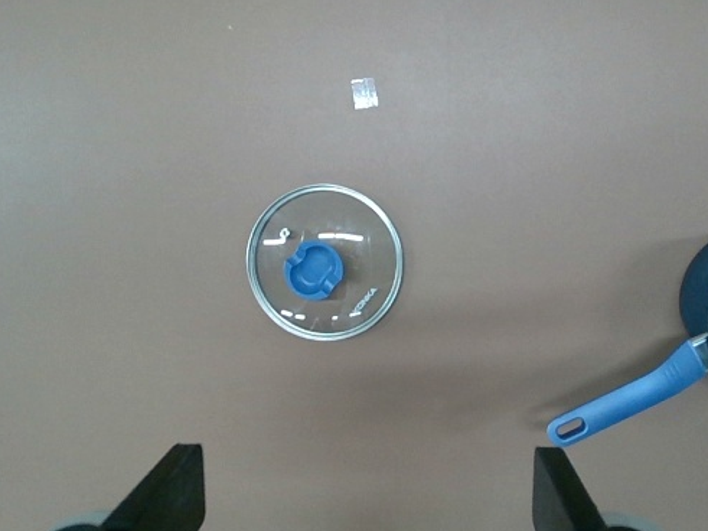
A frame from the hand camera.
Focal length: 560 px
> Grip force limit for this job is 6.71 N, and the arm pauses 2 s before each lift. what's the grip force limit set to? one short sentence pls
The grip force limit is 6.71 N.
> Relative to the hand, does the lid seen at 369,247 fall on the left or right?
Left.
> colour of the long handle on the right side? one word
Blue
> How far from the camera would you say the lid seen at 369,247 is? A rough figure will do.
0.61 m.
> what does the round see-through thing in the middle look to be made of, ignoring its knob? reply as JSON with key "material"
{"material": "glass"}
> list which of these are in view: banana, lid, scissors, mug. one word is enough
Lid
